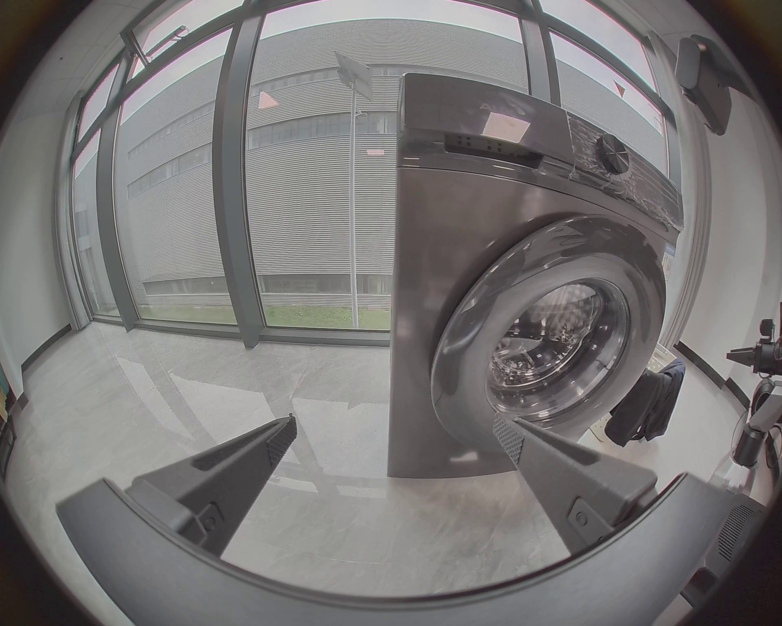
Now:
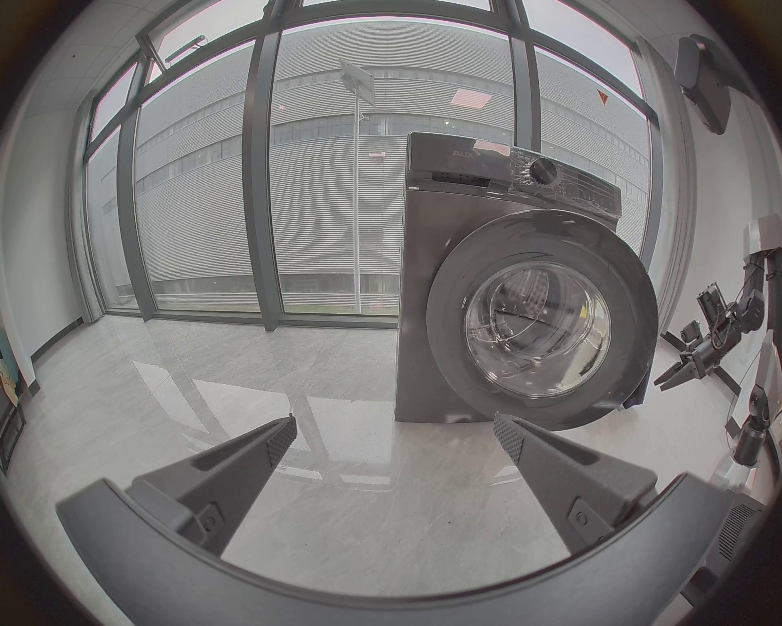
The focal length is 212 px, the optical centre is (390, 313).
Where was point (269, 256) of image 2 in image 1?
[247, 266]
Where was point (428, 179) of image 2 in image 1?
[437, 145]
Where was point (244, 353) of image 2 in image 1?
[219, 376]
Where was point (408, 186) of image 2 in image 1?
[401, 161]
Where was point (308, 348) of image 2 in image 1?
[290, 371]
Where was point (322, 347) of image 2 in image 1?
[306, 371]
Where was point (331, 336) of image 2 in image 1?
[317, 355]
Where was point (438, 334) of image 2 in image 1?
[448, 400]
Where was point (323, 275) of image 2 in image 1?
[308, 285]
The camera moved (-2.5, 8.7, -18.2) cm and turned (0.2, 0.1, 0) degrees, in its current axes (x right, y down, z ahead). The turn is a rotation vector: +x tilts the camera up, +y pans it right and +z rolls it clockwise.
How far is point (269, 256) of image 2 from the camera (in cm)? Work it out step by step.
Match in image 1: (247, 266)
Lens distortion: too large to triangulate
Depth by eye ≈ 114.8 cm
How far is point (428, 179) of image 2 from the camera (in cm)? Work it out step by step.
Match in image 1: (437, 145)
Lens distortion: too large to triangulate
Depth by eye ≈ 37.6 cm
